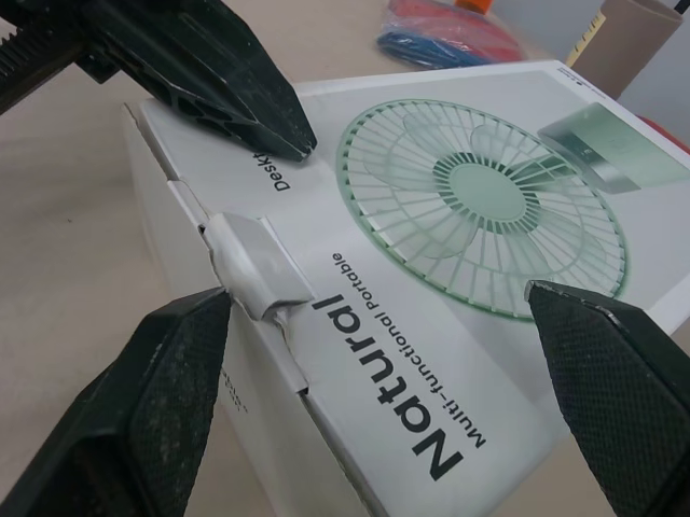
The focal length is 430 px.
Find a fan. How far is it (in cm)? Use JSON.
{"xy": [478, 209], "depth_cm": 15.2}
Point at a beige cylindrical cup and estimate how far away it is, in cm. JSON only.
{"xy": [629, 31], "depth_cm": 39.1}
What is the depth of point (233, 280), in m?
0.11
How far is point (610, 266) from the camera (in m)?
0.15
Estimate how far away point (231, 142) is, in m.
0.14
